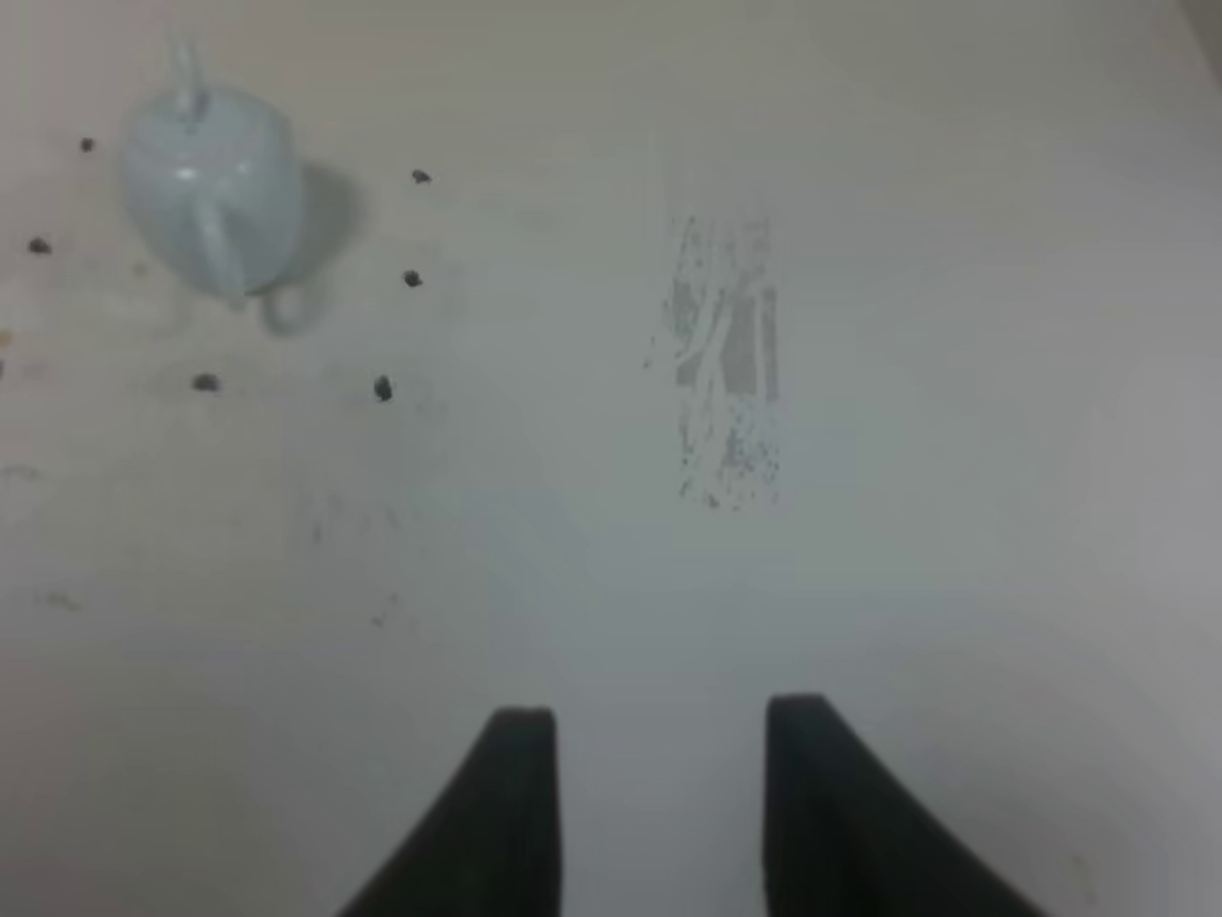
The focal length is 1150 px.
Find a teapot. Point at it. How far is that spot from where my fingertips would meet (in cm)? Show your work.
Where the fingertips would meet: pixel (652, 762), depth: about 12.0 cm
Teapot: pixel (210, 180), depth: about 44.5 cm
Ahead = object depth - fingertip depth = 44.5 - 12.0 = 32.5 cm
Right of the fingertips: about -15.7 cm
Down from the fingertips: about -14.0 cm
Total distance = sqrt(ahead^2 + right^2 + down^2) = sqrt(32.5^2 + (-15.7)^2 + (-14.0)^2) = 38.7 cm
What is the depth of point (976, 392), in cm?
47.8
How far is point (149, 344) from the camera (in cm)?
48.0
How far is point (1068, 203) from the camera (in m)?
0.552
